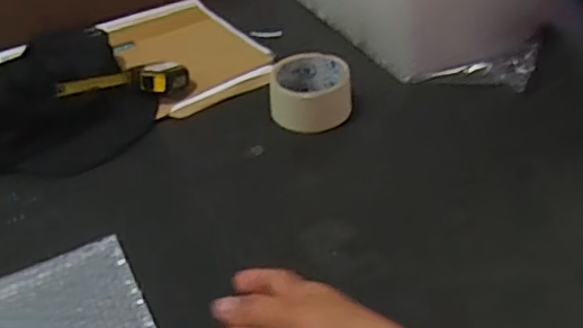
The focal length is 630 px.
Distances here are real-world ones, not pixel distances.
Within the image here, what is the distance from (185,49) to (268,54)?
0.113 meters

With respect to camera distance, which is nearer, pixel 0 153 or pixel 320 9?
pixel 0 153

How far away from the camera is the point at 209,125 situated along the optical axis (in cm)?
69.4

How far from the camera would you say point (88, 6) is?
96.9cm

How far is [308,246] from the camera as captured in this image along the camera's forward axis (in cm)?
54.2

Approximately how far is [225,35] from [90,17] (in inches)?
10.41

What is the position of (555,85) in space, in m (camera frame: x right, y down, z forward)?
(0.282, -0.084, 0.673)

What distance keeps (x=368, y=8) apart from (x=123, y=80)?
0.977ft

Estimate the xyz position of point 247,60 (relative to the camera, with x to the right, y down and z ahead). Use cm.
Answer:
(-5.6, -13.0, 78.8)

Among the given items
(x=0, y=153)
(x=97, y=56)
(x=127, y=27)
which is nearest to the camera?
(x=0, y=153)

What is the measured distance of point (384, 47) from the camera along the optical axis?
29.32 inches

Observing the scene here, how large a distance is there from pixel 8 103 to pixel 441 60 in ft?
1.499

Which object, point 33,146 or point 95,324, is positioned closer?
point 95,324

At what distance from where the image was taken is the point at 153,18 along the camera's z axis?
887 millimetres

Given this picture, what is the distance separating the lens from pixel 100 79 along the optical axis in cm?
69.1

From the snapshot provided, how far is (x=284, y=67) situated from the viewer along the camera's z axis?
713 mm

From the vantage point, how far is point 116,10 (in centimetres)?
98.0

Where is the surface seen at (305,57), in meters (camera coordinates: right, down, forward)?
(0.016, -0.120, 0.709)

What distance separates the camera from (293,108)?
2.175ft

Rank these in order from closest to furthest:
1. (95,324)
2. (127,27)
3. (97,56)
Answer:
(95,324) < (97,56) < (127,27)

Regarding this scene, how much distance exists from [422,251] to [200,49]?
1.429ft

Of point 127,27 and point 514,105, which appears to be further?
point 127,27

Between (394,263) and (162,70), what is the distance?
348 millimetres
